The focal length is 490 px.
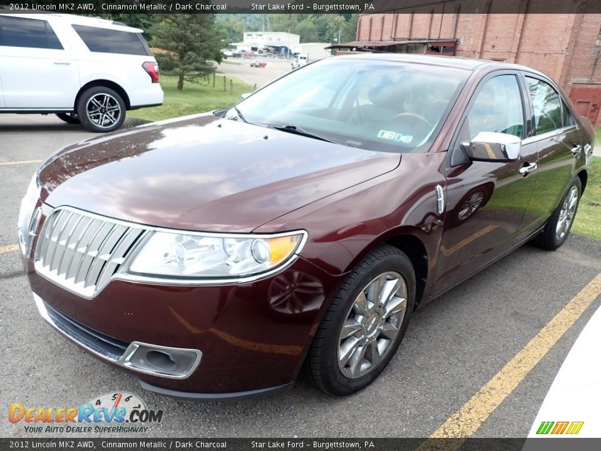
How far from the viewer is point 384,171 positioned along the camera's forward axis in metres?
2.50

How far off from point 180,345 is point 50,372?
1.01 m

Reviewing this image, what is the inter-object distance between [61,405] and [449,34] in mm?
39564

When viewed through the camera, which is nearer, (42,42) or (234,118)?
(234,118)

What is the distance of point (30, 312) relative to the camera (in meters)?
2.97

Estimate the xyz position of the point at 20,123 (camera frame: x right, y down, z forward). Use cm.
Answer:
(-535, -195, 934)

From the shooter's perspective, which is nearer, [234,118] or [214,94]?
[234,118]

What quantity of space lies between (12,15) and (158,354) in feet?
26.0

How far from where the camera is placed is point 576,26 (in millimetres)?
25859

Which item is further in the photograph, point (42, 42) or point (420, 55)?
point (42, 42)

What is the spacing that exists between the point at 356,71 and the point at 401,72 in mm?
350

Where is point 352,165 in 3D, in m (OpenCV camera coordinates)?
(0.27, -0.31, 2.52)

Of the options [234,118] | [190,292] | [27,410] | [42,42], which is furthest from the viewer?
[42,42]

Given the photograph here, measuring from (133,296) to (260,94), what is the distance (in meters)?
2.31

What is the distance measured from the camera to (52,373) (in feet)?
8.16

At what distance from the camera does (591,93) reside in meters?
26.5

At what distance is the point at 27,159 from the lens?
6504 mm

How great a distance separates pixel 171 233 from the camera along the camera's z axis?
1932mm

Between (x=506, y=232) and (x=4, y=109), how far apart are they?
771 centimetres

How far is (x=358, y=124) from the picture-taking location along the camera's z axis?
3.07m

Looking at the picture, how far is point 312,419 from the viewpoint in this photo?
2.34 metres

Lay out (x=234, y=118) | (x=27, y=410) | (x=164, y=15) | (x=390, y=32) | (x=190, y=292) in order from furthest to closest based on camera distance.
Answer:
(x=390, y=32), (x=164, y=15), (x=234, y=118), (x=27, y=410), (x=190, y=292)

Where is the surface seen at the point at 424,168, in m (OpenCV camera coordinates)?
(0.67, -0.30, 2.62)
